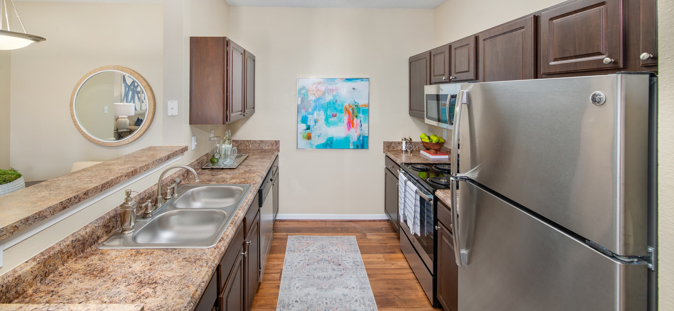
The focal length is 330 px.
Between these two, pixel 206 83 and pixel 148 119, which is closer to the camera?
pixel 206 83

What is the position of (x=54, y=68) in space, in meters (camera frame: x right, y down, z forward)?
(-3.17, -0.97, 3.65)

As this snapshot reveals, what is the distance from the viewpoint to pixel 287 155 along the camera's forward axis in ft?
13.5

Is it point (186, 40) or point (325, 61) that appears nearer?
point (186, 40)

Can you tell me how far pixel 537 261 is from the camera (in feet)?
3.14

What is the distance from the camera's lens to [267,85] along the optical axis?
3992 mm

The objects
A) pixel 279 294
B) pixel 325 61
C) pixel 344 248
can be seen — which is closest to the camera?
pixel 279 294

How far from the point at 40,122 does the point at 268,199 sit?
2.92 m

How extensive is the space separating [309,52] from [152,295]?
3457 mm

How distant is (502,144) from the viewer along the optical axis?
112cm

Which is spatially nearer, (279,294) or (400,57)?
(279,294)

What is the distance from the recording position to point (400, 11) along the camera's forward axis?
13.1 feet

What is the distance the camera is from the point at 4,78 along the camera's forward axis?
3.57 meters

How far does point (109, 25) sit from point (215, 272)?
371 centimetres

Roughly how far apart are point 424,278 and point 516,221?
5.17 feet

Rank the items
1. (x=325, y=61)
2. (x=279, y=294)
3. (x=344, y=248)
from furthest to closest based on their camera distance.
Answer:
(x=325, y=61)
(x=344, y=248)
(x=279, y=294)

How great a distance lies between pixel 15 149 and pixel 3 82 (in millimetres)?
739

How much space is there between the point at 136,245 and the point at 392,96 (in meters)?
3.31

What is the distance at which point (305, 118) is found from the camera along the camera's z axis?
13.3 ft

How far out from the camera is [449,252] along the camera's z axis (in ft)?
6.46

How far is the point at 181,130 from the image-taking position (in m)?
2.54

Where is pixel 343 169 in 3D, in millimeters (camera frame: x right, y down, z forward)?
(81, 182, 4164)

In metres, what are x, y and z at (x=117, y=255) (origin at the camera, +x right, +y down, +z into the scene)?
(-0.85, 0.38, 1.26)
